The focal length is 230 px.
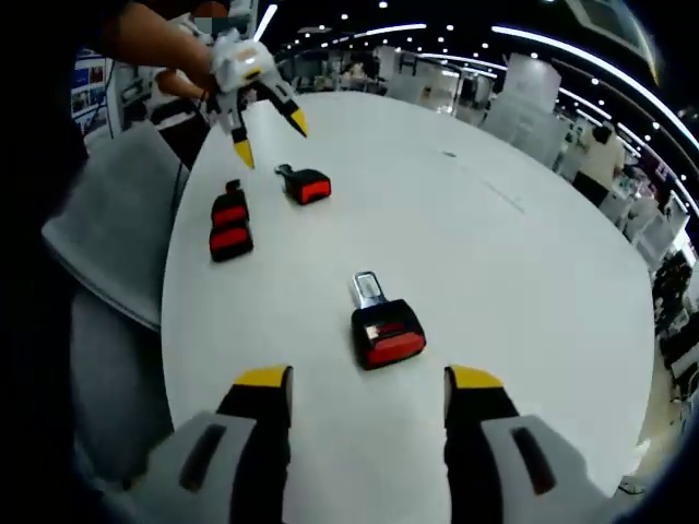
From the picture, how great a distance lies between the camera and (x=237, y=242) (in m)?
0.230

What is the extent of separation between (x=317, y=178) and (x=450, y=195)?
0.224 m

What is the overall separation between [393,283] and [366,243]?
2.45 inches

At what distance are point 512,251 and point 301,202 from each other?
0.309 metres

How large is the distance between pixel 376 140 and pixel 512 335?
54.7cm

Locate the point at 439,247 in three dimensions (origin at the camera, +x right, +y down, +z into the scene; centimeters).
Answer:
(10.2, -2.4, 27.2)

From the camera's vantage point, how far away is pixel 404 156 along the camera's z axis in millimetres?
471

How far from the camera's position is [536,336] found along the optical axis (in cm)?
18.9

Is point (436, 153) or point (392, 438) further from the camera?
point (436, 153)

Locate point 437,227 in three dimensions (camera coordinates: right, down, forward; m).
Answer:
(0.109, -0.054, 0.298)

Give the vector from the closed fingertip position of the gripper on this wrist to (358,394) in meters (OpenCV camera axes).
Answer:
(-0.003, 0.037, 0.034)

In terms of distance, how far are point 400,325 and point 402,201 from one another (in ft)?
0.730

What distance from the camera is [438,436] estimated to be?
0.442 ft

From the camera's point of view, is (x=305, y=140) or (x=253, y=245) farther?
(x=305, y=140)

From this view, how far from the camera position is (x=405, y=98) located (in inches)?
63.00

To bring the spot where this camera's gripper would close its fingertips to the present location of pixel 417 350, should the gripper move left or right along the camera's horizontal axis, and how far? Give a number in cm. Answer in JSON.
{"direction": "right", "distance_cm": 4.4}

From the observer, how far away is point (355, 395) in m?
0.158

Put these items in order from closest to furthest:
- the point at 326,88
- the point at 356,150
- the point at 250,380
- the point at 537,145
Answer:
the point at 250,380
the point at 356,150
the point at 537,145
the point at 326,88

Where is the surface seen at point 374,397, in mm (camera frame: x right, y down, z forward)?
(13, 101, 158)

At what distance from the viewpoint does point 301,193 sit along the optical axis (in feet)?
0.979

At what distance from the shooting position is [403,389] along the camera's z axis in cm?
16.2

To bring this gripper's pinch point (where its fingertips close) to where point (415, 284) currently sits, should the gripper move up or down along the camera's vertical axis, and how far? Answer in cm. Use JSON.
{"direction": "up", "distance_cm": 4.4}

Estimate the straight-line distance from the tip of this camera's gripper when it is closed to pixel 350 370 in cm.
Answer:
5.2

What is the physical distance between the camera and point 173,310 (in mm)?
191

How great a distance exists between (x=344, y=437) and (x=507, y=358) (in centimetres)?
16.3

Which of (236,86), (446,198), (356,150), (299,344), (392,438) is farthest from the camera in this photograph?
(356,150)

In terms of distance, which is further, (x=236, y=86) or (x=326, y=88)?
(x=326, y=88)
